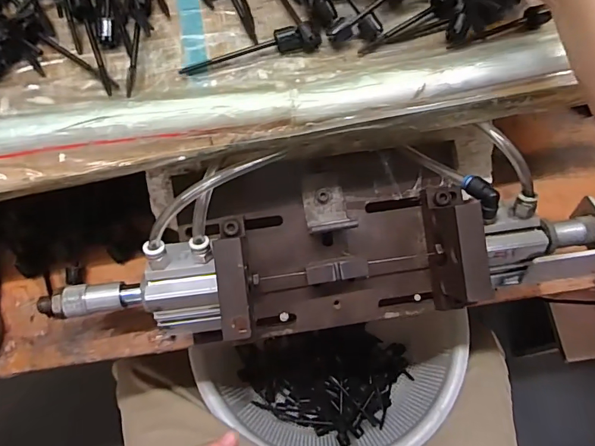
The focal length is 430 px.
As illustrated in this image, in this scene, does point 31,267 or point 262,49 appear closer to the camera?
point 262,49

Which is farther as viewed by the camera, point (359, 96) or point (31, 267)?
point (31, 267)

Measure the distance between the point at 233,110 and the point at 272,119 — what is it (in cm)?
2.6

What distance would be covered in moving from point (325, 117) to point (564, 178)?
0.945 feet

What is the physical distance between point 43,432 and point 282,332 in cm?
96.2

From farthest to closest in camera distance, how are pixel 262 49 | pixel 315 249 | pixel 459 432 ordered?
pixel 459 432, pixel 315 249, pixel 262 49

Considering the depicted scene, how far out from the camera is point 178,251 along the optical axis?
0.32 metres

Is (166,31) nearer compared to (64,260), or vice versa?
(166,31)

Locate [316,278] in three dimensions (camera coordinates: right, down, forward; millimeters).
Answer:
(15, 44, 343)

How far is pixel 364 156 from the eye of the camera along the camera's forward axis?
1.240 ft

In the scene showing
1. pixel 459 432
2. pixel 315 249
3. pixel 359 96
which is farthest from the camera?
pixel 459 432

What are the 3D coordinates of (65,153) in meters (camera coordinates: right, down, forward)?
(-0.149, -0.045, 0.283)

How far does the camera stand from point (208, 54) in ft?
1.03

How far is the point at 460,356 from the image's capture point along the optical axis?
556mm

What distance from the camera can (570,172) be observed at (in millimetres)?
436

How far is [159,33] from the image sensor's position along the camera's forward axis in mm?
320

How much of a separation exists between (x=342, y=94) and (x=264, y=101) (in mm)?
52

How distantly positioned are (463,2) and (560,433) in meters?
1.07

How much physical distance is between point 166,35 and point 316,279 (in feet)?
0.70

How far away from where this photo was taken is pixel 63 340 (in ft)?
1.27

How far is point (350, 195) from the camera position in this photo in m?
0.38

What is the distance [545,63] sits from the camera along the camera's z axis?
30.8 cm

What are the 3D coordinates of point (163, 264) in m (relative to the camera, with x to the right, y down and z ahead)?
(-0.097, 0.030, 0.316)
